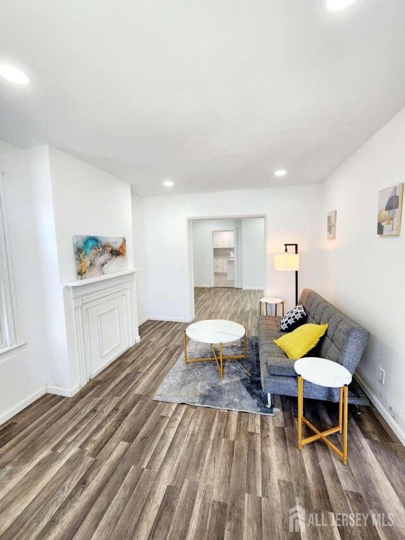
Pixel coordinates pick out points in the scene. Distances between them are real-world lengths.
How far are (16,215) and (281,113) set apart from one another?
97.1 inches

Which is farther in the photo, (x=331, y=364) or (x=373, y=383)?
(x=373, y=383)

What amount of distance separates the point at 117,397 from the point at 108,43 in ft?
9.00

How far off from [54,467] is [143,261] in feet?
11.0

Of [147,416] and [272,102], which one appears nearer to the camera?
[272,102]

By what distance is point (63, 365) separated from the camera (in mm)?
2404

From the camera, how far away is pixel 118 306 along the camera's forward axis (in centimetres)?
321

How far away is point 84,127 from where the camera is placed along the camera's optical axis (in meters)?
1.88

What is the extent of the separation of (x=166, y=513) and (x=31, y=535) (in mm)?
723

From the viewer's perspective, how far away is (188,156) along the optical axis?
8.31 ft

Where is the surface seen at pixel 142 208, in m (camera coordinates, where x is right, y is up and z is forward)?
(-1.20, 1.22, 4.53)

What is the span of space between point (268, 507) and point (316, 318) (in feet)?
5.92

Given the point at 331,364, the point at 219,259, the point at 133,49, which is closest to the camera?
the point at 133,49

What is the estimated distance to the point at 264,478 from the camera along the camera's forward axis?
1.50 meters

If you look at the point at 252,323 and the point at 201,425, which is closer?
the point at 201,425

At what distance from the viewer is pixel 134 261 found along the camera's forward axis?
4.19m

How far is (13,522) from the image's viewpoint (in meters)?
1.30

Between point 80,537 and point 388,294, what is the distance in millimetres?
2616

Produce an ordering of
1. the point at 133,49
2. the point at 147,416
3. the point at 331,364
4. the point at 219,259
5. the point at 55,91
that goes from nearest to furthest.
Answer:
the point at 133,49 → the point at 55,91 → the point at 331,364 → the point at 147,416 → the point at 219,259

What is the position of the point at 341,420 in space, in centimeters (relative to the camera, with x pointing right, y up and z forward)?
(102, -110, 168)

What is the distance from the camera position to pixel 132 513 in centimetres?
132

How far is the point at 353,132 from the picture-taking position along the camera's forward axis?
6.75 feet

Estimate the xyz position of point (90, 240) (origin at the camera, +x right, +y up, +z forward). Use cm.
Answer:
(-131, 34, 267)
